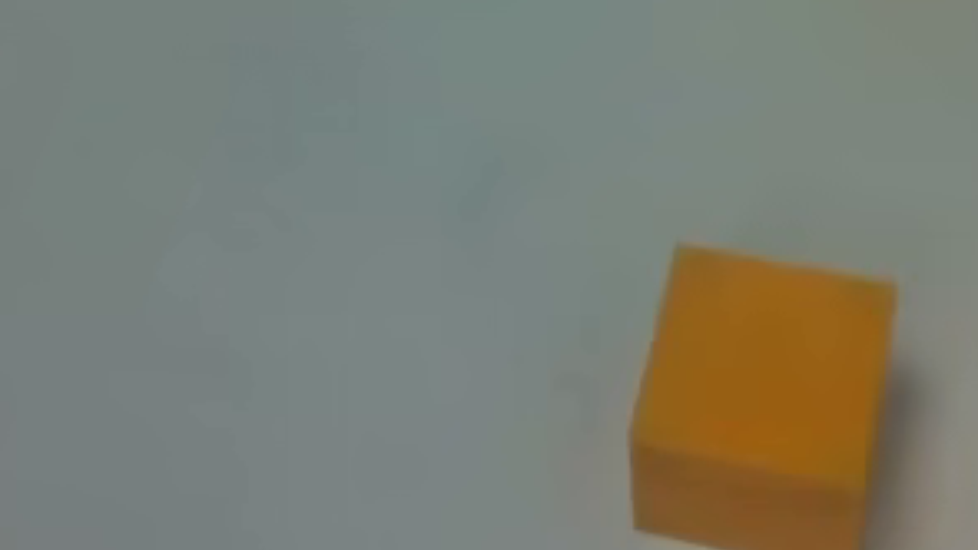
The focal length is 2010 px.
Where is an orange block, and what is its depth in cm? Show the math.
Pixel: (760, 389)
Opposite edges: (642, 388), (873, 430)
Span in the image = √((873 − 642)² + (430 − 388)²) = 235 px
Real span ≈ 4.0 cm
Depth = focal length × real span / span in the image = 2010 × 4.0 / 235 = 34.2 cm
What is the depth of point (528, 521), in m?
0.38
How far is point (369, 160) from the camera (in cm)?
43.1
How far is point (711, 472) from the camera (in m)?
0.35
